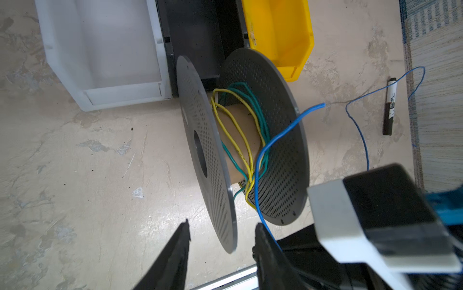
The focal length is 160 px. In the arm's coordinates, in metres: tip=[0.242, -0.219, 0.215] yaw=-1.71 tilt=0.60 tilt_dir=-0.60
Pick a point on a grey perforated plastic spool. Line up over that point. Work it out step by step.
Grey perforated plastic spool: pixel (225, 227)
Where the gripper would land: (187, 178)
Error right in the picture: about 0.016 m
Error up in the picture: about -0.015 m
Picture right, in the arm's axes = (cos(yaw), sin(yaw)) = (cos(-1.71), sin(-1.71)) = (-0.139, -0.990)
Picture up, in the arm's axes = (-sin(yaw), cos(yaw)) = (0.990, -0.139)
Move = error right * picture right + error up * picture up = 0.016 * (-0.139, -0.990) + (-0.015) * (0.990, -0.139) = (-0.017, -0.014) m
New position = tip + move = (0.242, -0.219) + (-0.017, -0.014) = (0.225, -0.233) m
Distance to move = sqrt((-0.017)^2 + (-0.014)^2) = 0.022 m
Lined up to begin with (within 0.02 m)? 0.022 >= 0.02, so no
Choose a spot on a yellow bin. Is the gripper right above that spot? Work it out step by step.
Yellow bin: pixel (280, 33)
Where the gripper would land: (187, 178)
Error right in the picture: about 0.179 m
Error up in the picture: about 0.266 m
Picture right, in the arm's axes = (cos(yaw), sin(yaw)) = (cos(-1.71), sin(-1.71)) = (-0.139, -0.990)
Picture up, in the arm's axes = (-sin(yaw), cos(yaw)) = (0.990, -0.139)
Move = error right * picture right + error up * picture up = 0.179 * (-0.139, -0.990) + 0.266 * (0.990, -0.139) = (0.238, -0.214) m
New position = tip + move = (0.242, -0.219) + (0.238, -0.214) = (0.480, -0.433) m
Distance to move = sqrt(0.238^2 + (-0.214)^2) = 0.320 m
Lined up (within 0.02 m)? 0.320 >= 0.02, so no
